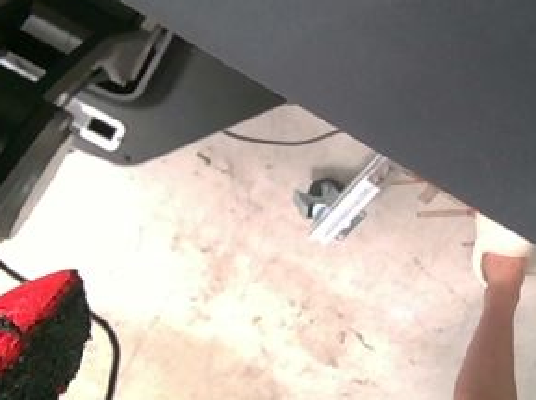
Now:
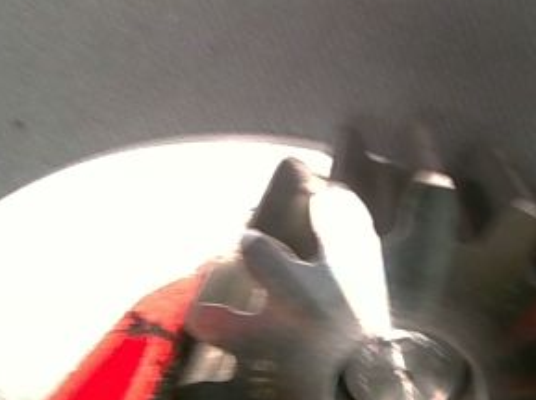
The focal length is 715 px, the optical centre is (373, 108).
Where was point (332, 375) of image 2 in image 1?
out of view
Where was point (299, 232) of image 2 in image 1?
out of view
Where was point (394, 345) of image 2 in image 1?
out of view
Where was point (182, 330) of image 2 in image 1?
on the gripper
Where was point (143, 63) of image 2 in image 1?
out of view
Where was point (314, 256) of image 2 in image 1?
out of view
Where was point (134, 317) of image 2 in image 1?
on the gripper
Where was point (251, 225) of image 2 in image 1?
out of view
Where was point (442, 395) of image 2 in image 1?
out of view
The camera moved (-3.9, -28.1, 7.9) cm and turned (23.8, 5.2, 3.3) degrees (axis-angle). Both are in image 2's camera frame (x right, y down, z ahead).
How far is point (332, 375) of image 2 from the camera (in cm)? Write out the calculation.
Same point in image 1: out of view, so can't triangulate
Depth by eye ≈ 7.7 cm
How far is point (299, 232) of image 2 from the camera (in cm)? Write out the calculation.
Same point in image 1: out of view, so can't triangulate
Depth by eye ≈ 7.9 cm
